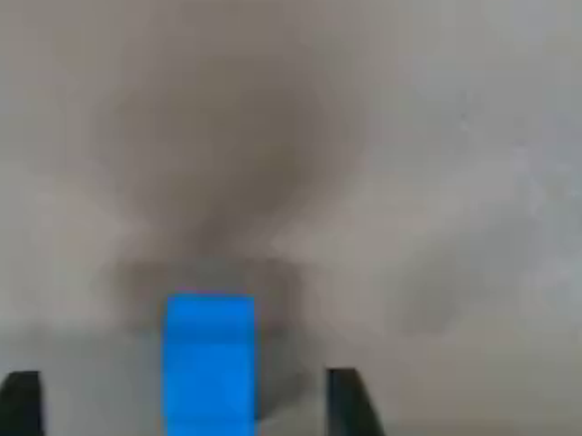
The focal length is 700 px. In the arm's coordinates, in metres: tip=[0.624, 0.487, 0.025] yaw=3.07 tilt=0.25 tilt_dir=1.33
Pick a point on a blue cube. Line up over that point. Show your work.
Blue cube: pixel (211, 386)
Where the gripper would land: (189, 389)
Offset right in the picture ≈ 0.007 m
Offset up in the picture ≈ 0.014 m
Picture right, in the arm's axes = (cos(yaw), sin(yaw)) = (cos(3.07), sin(3.07)) = (-0.997, 0.072)
Picture up, in the arm's axes = (-sin(yaw), cos(yaw)) = (-0.072, -0.997)
Move = offset right × picture right + offset up × picture up = 0.007 × (-0.997, 0.072) + 0.014 × (-0.072, -0.997) = (-0.008, -0.013) m
New position = tip + move = (0.624, 0.487) + (-0.008, -0.013) = (0.616, 0.474) m
Distance to move = √((-0.008)² + (-0.013)²) = 0.015 m
Lined up already (within 0.02 m)? 0.015 < 0.02, so yes
